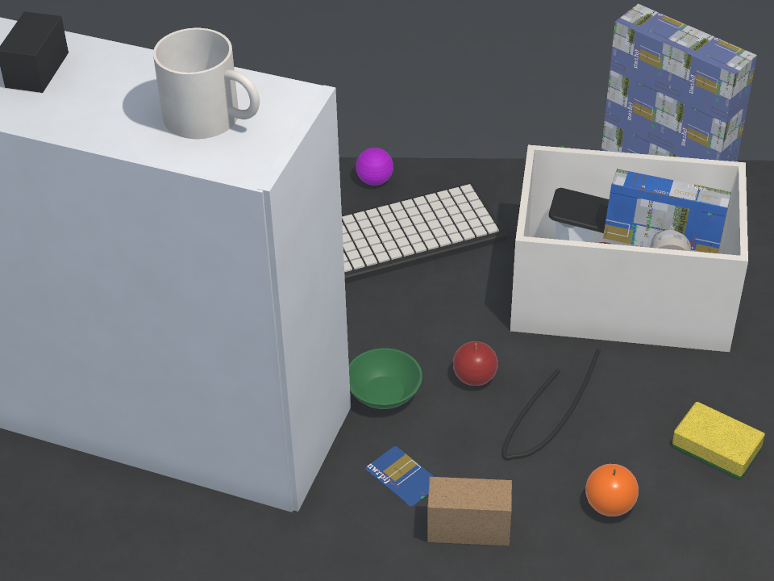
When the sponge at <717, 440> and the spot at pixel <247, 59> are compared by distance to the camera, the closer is the sponge at <717, 440>.
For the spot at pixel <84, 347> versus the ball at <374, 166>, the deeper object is the ball at <374, 166>.
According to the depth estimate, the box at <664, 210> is 2.03 m from the camera.
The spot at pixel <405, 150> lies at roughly 3.38 m from the camera.
